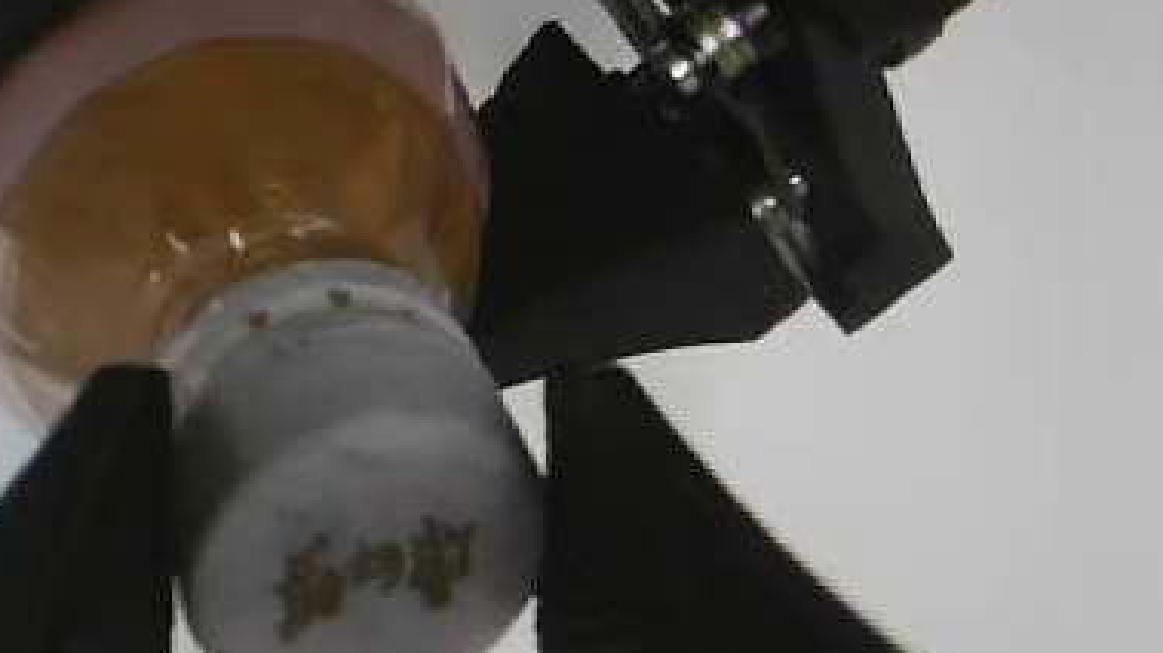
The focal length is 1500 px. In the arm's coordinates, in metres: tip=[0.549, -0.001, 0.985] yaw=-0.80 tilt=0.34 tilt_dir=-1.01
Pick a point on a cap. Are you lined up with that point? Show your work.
Cap: pixel (357, 538)
Where the gripper would land: (363, 492)
Error right in the picture: about -0.004 m
Error up in the picture: about 0.004 m
Picture right, in the arm's axes = (cos(yaw), sin(yaw)) = (cos(-0.80), sin(-0.80)) = (0.697, -0.717)
Picture up, in the arm's axes = (-sin(yaw), cos(yaw)) = (0.717, 0.697)
Move = error right * picture right + error up * picture up = -0.004 * (0.697, -0.717) + 0.004 * (0.717, 0.697) = (0.000, 0.006) m
Target = tip + move = (0.549, -0.001) + (0.000, 0.006) = (0.549, 0.005) m
Length of the move = sqrt(0.000^2 + 0.006^2) = 0.006 m
Lined up (within 0.02 m)? 0.006 < 0.02, so yes
